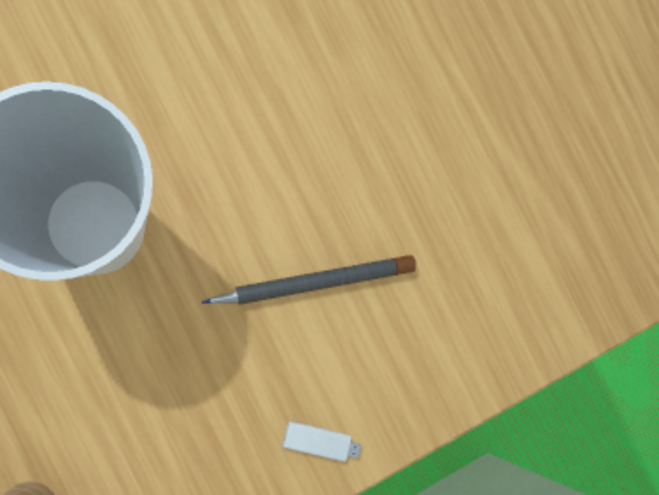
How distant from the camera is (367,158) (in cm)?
36.1

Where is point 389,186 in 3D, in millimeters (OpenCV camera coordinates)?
(34, -35, 362)

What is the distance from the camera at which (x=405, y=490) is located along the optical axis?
105.6 cm

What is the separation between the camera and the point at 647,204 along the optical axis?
1.302 feet

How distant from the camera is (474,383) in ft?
1.17

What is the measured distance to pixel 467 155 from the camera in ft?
1.23

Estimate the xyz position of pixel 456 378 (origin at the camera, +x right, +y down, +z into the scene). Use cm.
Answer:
(7.3, 7.6, 35.5)

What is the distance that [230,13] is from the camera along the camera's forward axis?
0.35 metres

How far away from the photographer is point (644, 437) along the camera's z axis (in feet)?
3.83

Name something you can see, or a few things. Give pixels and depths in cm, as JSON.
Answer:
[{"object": "cup", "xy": [49, 183], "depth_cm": 29.9}, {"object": "pen", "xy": [316, 281], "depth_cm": 33.4}, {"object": "plug", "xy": [319, 441], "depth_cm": 32.8}]

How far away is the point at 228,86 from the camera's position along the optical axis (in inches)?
13.73
